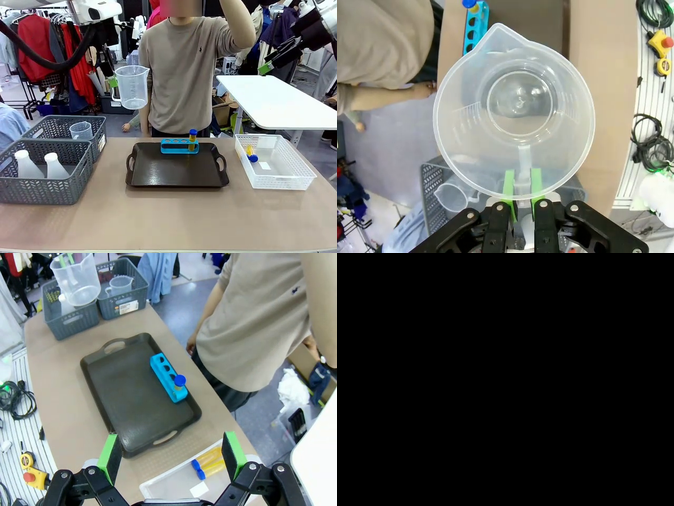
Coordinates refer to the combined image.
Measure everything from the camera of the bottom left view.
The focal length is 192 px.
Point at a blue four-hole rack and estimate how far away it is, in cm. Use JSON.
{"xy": [166, 375], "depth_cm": 60.5}
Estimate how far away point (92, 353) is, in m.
0.656
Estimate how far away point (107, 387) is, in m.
0.629
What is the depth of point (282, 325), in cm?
41.3
